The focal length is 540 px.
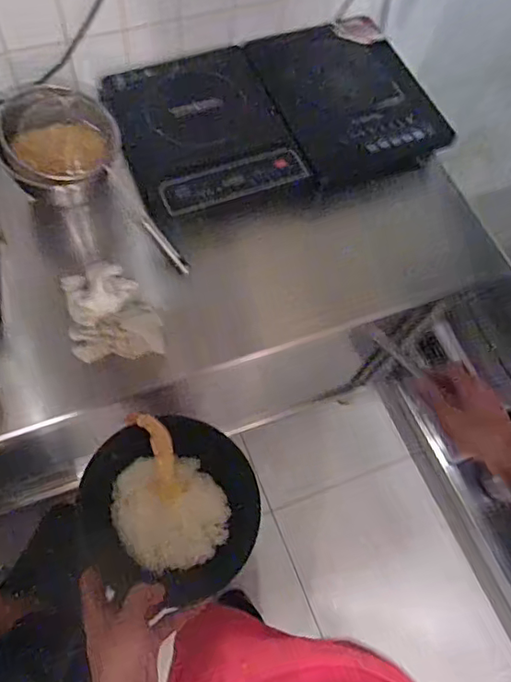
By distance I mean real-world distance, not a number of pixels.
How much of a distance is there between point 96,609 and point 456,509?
1.31 meters

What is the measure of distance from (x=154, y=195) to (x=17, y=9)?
39.3 cm

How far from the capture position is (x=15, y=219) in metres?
0.95

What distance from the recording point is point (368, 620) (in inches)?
59.23

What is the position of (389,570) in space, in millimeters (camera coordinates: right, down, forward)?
(376, 650, 1543)

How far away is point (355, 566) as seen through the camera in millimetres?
1548

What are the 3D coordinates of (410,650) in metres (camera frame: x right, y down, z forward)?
(0.414, 0.834, 1.473)

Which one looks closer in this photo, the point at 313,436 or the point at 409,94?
the point at 409,94

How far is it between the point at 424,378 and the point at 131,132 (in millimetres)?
957

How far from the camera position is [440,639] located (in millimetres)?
1480

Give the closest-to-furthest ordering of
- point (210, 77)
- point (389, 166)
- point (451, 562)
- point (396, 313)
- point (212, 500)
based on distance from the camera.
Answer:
point (212, 500) < point (210, 77) < point (389, 166) < point (396, 313) < point (451, 562)

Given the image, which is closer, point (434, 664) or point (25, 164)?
point (25, 164)

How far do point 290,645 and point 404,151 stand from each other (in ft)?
3.05

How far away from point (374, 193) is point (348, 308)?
34.0 centimetres

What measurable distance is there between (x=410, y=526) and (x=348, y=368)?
0.50 m

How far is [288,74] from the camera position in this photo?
3.526ft

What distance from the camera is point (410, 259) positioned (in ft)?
4.26

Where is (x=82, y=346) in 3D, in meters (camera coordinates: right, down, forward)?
(-0.270, 0.008, 0.816)

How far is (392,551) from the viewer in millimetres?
1561

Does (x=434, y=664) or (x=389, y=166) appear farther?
(x=434, y=664)

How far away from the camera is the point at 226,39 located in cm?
109.1

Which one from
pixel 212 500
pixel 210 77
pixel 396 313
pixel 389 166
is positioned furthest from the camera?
pixel 396 313

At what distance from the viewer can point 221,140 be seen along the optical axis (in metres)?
1.09
